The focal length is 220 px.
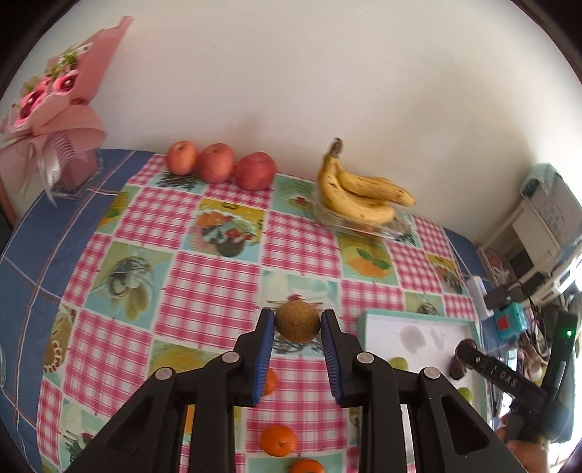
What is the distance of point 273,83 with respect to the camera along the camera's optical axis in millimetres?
324

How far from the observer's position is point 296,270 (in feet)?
1.070

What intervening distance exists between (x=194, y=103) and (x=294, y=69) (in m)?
0.211

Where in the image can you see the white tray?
(441,329)

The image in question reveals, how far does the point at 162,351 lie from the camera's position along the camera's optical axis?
210mm

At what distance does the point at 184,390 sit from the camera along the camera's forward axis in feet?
0.192

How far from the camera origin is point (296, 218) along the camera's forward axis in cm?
40.0

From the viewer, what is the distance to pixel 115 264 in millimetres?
245

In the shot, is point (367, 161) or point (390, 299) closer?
point (390, 299)

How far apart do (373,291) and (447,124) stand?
0.411m

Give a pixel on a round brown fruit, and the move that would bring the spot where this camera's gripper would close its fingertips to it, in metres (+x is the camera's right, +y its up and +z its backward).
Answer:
(297, 323), offset (0.001, -0.003, 0.010)

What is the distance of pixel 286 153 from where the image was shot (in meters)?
0.440

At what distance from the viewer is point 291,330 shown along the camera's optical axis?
0.118 m

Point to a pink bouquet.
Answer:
(50, 108)

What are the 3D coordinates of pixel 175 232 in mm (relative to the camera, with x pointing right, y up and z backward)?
(-181, 36, -302)

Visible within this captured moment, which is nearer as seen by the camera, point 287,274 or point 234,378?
point 234,378

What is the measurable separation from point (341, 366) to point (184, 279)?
10.14 inches

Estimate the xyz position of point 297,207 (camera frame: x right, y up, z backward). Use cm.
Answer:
(0.4, 9.2, -42.0)

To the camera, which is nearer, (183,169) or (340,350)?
(340,350)

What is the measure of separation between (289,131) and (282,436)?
0.493 metres
